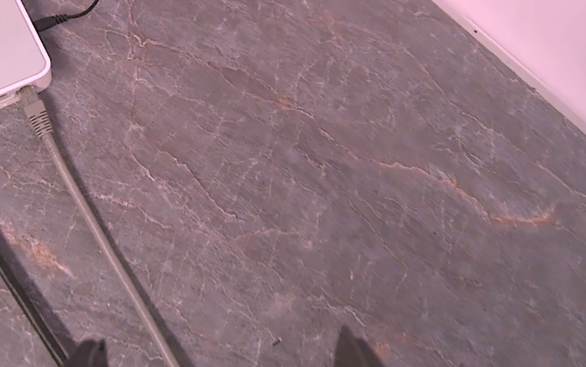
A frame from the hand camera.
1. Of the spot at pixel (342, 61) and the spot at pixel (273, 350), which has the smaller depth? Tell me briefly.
the spot at pixel (273, 350)
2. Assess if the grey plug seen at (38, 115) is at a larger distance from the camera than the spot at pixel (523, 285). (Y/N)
N
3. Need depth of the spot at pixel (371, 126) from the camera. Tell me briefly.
Roughly 17.0 inches.
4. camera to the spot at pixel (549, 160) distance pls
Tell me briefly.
Maybe 19.9 inches.
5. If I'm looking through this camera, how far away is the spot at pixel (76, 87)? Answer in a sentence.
The depth is 13.2 inches.
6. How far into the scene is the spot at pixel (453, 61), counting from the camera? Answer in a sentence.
I'd estimate 19.4 inches.
